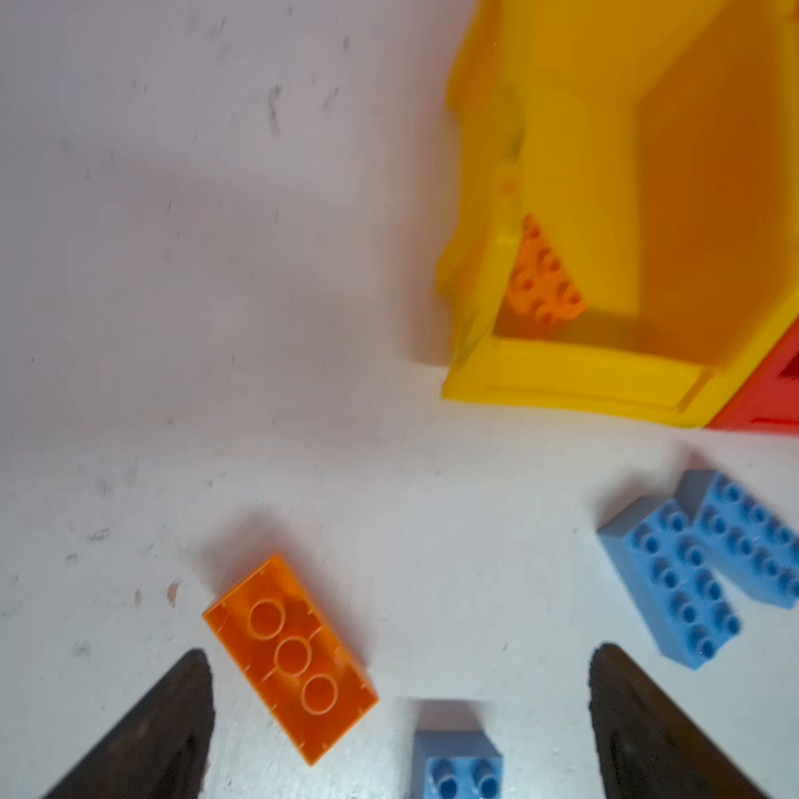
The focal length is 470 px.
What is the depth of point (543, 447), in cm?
22.3
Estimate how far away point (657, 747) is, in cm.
6.7
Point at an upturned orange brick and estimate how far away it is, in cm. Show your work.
Position in the image: (290, 659)
Edge pixels: (239, 582), (346, 732)
Span in pixels = sqrt((346 - 239)^2 + (732 - 582)^2) = 184 px
Physical span ≈ 6.5 cm
Distance from the camera = focal length * physical span / span in pixels = 470 * 6.5 / 184 = 16.6 cm
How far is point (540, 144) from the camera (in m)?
0.237
